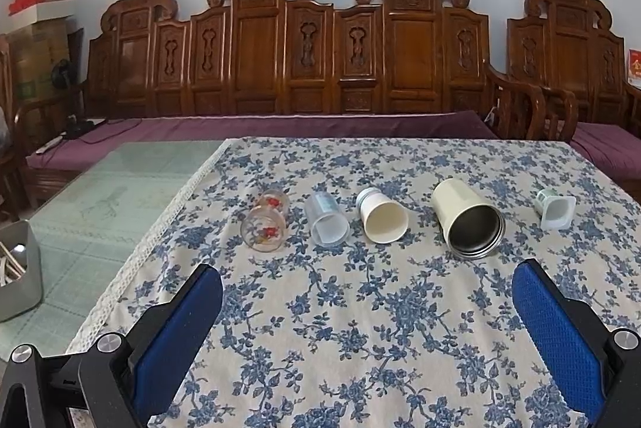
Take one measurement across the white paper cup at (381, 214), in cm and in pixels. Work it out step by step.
Physical size ≈ 6.8 cm
Opposite edges: (361, 221), (404, 207)
Size in pixels = √((404 − 361)² + (221 − 207)²) = 45 px
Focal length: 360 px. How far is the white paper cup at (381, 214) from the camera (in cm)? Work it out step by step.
Depth = focal length × physical size / size in pixels = 360 × 6.8 / 45 = 54.4 cm
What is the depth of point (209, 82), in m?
1.567
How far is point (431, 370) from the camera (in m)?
0.337
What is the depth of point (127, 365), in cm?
6.1
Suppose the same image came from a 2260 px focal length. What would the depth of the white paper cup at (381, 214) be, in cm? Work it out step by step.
Depth = focal length × physical size / size in pixels = 2260 × 6.8 / 45 = 341.5 cm
